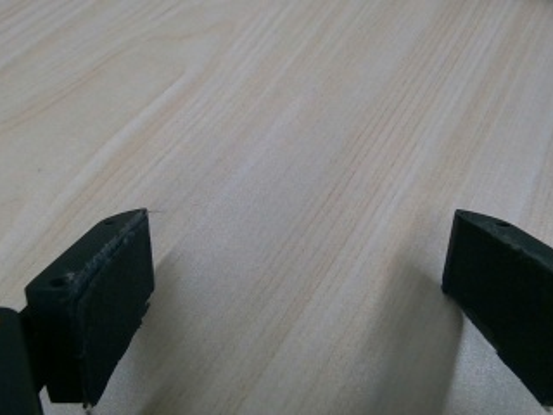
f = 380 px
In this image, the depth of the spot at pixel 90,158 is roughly 121 mm.
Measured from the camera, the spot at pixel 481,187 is 120 mm away.
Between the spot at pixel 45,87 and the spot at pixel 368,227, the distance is 126 mm.
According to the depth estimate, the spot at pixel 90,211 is 112 mm from the camera.
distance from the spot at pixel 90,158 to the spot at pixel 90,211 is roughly 20 mm
